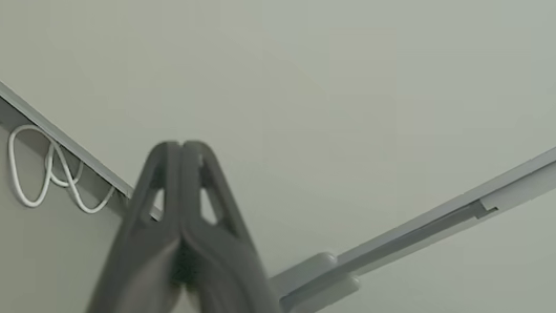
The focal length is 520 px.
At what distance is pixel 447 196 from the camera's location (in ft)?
2.889

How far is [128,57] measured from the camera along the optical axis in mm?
679

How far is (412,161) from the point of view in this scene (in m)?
0.828

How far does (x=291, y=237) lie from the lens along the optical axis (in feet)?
3.004

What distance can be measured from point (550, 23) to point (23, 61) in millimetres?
705

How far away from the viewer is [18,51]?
660 millimetres

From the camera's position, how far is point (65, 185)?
804 mm

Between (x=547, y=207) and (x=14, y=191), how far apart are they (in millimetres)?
839

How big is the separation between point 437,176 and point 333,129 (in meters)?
0.193

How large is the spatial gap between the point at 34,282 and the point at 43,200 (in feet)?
0.456

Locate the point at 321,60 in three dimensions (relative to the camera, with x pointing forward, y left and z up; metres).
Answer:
(0.709, -0.059, 0.132)

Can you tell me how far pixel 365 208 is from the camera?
884 mm

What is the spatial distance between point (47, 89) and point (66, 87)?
0.096 ft

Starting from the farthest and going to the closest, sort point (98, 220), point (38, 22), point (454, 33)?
point (98, 220) > point (454, 33) > point (38, 22)

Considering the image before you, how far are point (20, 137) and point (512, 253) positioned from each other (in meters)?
0.858

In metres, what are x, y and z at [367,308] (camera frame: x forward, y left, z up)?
(1.047, -0.169, -0.290)

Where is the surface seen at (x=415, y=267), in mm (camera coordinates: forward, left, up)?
(979, -243, -195)

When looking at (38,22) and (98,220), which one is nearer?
(38,22)

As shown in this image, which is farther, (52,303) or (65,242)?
(65,242)

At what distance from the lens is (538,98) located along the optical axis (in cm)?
77.4

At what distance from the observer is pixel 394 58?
28.23 inches

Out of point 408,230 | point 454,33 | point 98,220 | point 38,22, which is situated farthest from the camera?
point 408,230
